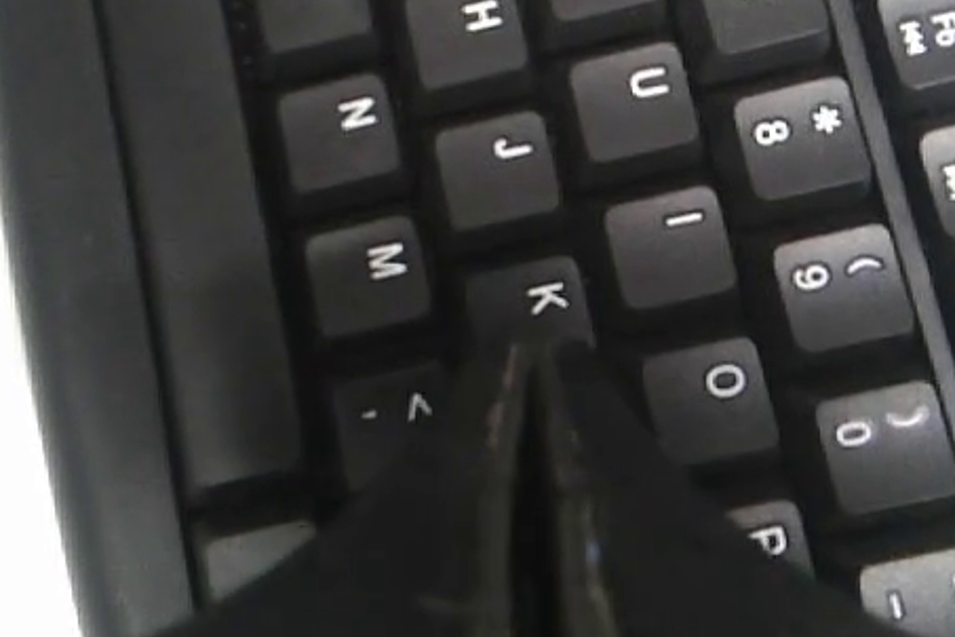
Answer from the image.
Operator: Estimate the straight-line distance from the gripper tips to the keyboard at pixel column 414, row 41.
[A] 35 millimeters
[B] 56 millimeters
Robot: B
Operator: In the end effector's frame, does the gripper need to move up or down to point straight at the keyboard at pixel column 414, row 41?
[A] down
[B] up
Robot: B
